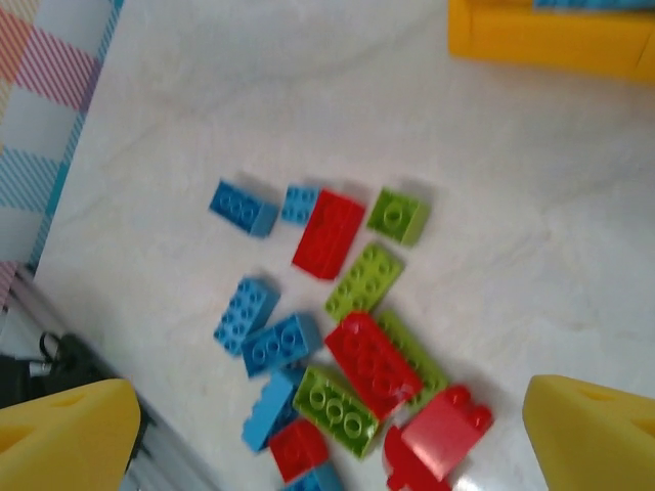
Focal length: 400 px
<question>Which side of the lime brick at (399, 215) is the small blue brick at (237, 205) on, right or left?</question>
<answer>left</answer>
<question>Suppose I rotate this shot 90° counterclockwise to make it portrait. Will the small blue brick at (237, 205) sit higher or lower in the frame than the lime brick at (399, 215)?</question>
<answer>lower</answer>
